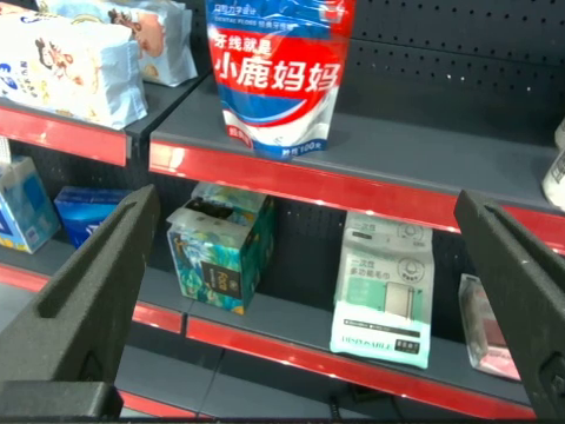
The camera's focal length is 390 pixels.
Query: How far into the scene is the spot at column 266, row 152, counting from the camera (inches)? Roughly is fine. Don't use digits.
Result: seventeen inches
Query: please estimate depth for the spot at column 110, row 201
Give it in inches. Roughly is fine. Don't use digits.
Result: twenty-eight inches
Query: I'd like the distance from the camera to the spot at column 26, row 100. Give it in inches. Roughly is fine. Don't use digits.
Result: nineteen inches
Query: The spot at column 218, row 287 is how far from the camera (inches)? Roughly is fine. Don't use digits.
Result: twenty-seven inches
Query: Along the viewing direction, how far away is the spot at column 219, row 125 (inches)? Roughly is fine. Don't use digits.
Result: nineteen inches
